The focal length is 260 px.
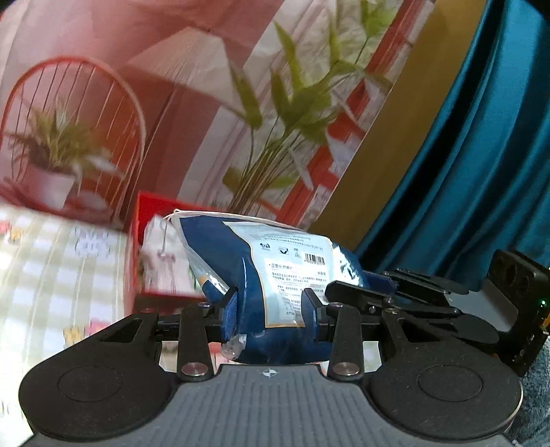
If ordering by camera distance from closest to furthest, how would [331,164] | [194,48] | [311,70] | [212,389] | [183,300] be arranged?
[212,389]
[183,300]
[194,48]
[311,70]
[331,164]

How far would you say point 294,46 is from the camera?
45.5 centimetres

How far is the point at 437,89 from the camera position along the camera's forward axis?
1.971 ft

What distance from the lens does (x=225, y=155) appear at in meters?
0.565

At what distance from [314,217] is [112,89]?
0.599 meters

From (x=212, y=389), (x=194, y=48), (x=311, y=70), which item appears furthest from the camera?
(x=311, y=70)

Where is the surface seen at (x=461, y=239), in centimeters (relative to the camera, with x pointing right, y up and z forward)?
(53.2, -2.8, 57.0)

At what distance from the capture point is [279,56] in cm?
46.3

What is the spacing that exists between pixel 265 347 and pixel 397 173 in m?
0.799

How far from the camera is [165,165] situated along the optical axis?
0.518m

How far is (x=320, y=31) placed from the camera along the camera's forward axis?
17.60 inches

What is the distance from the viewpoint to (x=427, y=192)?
0.728 meters

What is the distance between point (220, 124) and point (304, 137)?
20.8 centimetres

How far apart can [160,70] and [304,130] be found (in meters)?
0.358

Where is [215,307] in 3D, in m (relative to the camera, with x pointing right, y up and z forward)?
(-0.022, -0.030, 0.096)

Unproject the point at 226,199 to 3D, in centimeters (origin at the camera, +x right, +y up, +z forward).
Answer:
(-11.1, 7.7, 64.4)

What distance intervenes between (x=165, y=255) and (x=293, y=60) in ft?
1.555

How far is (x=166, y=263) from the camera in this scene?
1.208 feet

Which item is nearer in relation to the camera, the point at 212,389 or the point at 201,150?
the point at 212,389

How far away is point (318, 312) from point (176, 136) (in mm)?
500

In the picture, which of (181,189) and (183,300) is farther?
(181,189)

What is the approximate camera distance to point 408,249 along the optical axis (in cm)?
72.0

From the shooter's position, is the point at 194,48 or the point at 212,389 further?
the point at 194,48
